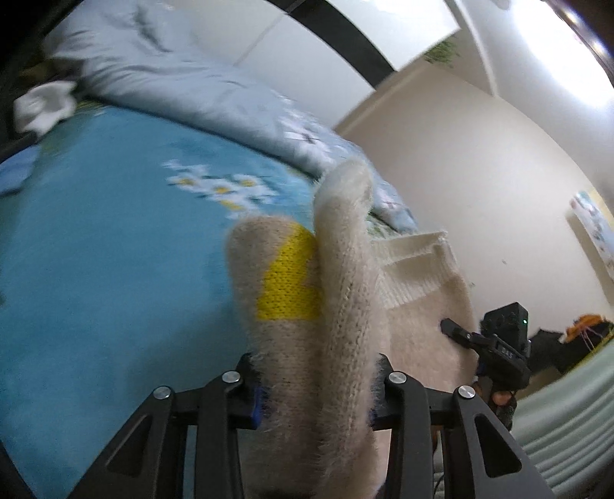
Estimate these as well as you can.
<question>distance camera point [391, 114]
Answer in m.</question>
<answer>2.55</answer>
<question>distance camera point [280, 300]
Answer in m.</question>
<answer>0.10</answer>
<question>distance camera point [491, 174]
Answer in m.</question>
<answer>1.70</answer>
